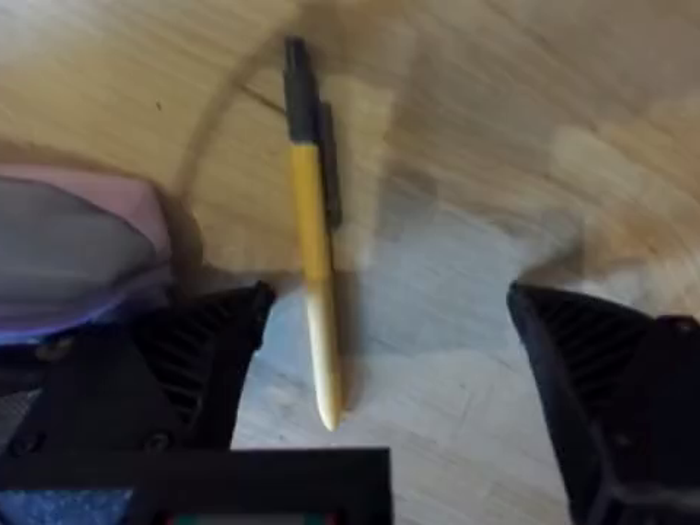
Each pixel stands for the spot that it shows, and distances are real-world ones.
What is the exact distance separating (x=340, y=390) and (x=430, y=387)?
0.123 ft

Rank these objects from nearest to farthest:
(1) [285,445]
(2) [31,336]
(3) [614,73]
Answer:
1. (2) [31,336]
2. (3) [614,73]
3. (1) [285,445]

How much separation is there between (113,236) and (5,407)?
0.091 metres

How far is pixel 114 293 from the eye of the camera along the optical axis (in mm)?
158

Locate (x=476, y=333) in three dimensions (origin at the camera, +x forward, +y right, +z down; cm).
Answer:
(21.0, 5.0, 2.8)

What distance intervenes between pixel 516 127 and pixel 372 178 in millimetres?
54

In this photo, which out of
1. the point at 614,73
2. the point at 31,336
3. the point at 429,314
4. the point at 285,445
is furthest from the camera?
the point at 285,445

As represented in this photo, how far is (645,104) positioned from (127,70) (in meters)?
0.178

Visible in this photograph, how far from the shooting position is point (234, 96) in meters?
0.187

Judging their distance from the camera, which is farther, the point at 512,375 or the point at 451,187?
the point at 512,375

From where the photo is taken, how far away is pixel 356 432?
0.750ft

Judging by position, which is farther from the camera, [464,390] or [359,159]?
[464,390]

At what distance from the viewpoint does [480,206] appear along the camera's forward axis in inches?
7.62

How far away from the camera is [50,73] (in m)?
0.188

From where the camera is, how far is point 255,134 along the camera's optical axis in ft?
0.624

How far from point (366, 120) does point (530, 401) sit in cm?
13.2

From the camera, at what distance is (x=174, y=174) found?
19.7cm

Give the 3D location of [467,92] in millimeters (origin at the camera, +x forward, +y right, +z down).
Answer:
(181, 41, -59)

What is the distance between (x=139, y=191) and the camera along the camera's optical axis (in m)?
0.189

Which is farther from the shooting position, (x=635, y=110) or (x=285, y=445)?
(x=285, y=445)

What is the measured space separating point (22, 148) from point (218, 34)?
3.24 inches

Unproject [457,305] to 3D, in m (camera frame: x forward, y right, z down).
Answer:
(0.207, 0.042, 0.017)

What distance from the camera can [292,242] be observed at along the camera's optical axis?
0.665ft
